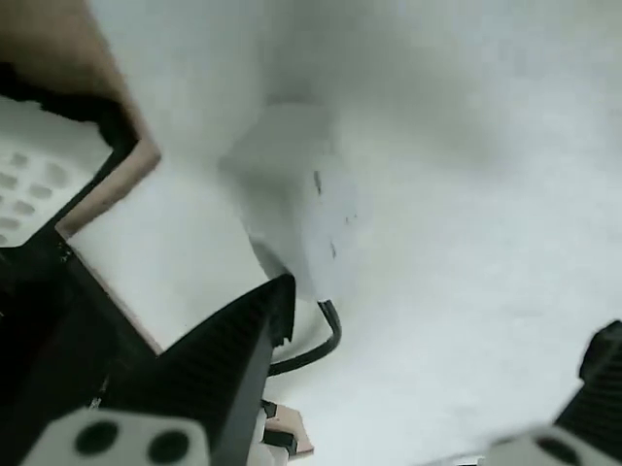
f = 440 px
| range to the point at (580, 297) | 6 in. |
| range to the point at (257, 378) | 4 in. |
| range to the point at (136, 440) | 3 in. |
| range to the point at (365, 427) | 9 in. |
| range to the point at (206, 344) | 4 in. |
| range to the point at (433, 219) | 5 in. |
